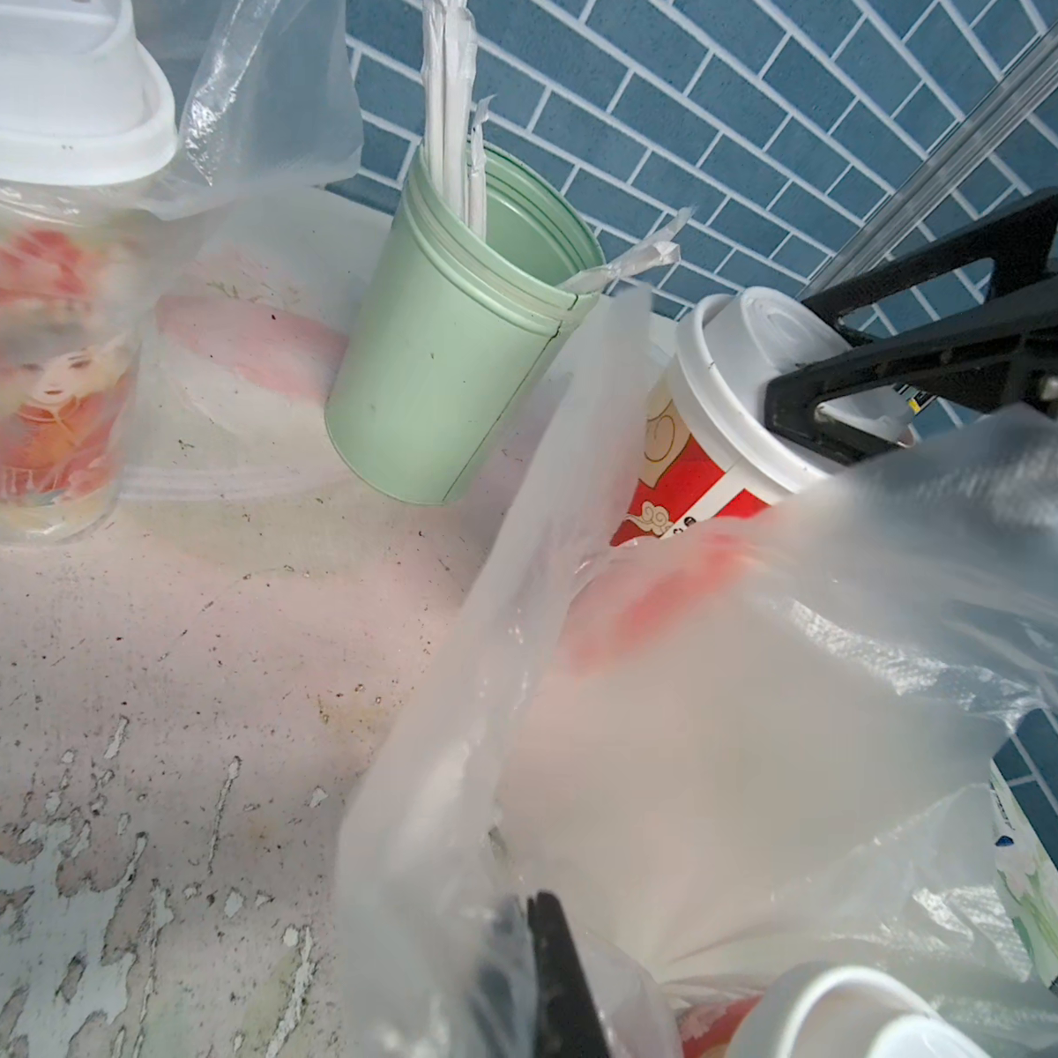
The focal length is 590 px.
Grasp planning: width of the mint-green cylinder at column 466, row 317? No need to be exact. About 4 inches
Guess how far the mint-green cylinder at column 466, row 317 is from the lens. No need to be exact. About 11 inches
